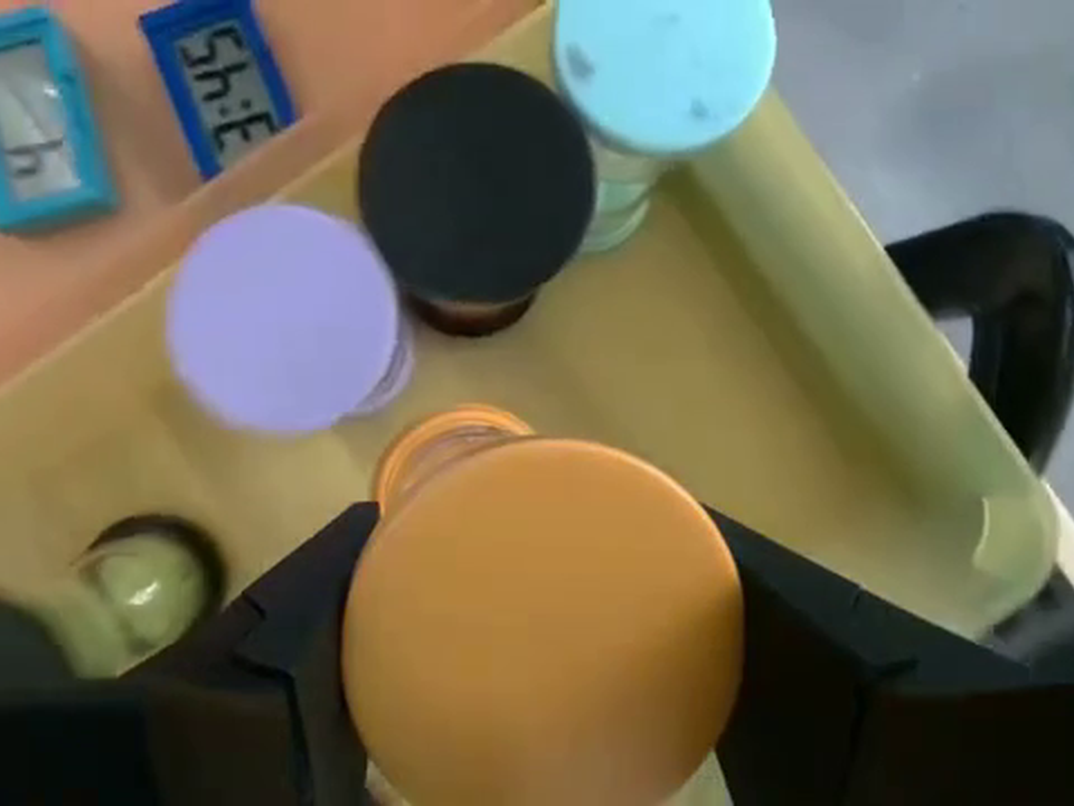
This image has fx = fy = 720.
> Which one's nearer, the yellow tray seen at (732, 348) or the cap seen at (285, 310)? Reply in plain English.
The cap is the nearer one.
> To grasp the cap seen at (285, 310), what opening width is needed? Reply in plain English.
Somewhere near 0.044 m.
